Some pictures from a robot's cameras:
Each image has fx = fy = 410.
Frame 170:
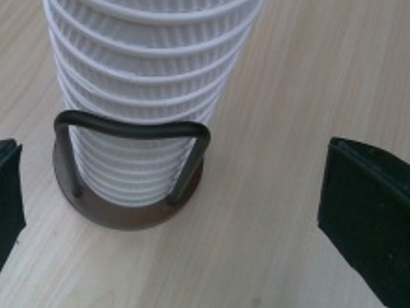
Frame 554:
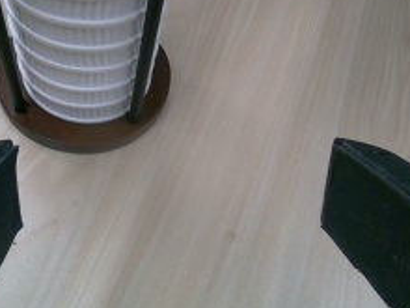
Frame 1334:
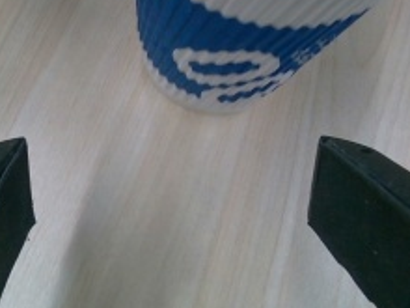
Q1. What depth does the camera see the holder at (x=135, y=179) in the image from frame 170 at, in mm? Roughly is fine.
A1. 224

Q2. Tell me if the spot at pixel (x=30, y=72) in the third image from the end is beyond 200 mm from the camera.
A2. yes

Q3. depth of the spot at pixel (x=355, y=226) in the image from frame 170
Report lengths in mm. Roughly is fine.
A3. 86

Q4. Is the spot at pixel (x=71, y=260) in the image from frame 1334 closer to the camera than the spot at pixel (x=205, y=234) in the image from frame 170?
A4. yes

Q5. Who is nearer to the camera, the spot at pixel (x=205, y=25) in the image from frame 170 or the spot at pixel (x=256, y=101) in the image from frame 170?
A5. spot at pixel (x=205, y=25) in the image from frame 170

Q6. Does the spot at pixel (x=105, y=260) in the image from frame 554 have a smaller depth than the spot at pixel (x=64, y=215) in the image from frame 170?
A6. yes

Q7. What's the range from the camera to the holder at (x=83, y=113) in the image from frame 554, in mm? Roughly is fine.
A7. 214

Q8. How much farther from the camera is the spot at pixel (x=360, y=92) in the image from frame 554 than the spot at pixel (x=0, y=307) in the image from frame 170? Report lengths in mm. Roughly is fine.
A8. 70

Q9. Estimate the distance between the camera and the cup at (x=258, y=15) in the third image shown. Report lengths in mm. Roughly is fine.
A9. 90

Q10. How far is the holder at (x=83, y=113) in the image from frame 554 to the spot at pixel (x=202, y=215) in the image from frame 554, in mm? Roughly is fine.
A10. 86

